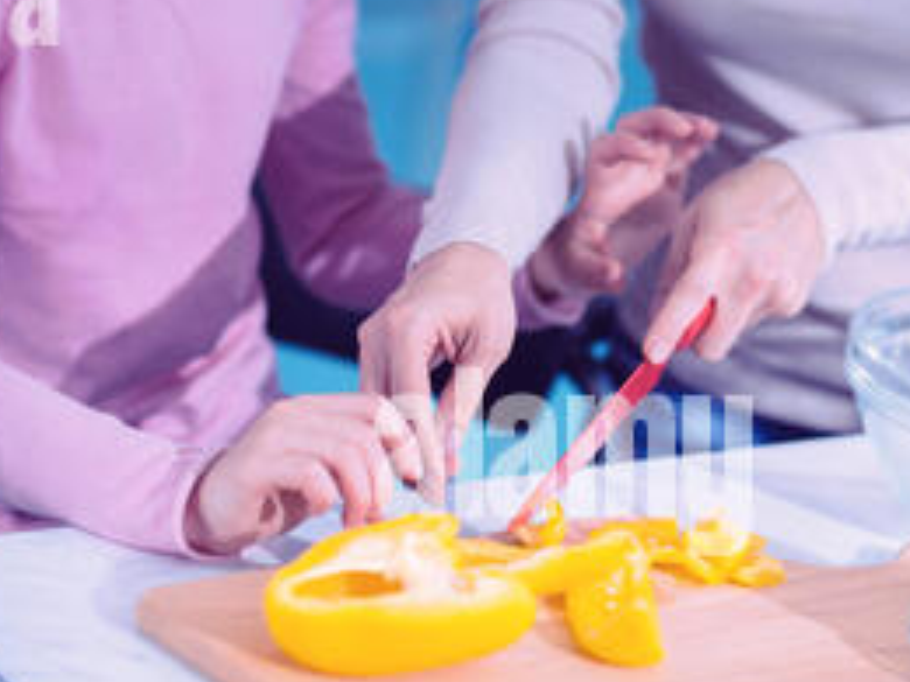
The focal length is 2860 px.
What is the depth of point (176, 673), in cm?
117.8
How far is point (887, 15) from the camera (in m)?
1.632
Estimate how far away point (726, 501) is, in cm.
140.8
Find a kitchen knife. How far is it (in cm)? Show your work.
Location: (607, 421)
Edge pixels: (509, 529), (715, 299)
Size in the image = sqrt((715 - 509)**2 + (529 - 299)**2) = 309 px
Real size ~ 14.3 cm
Distance = focal length * real size / size in the image = 2860 * 14.3 / 309 = 132.4 cm
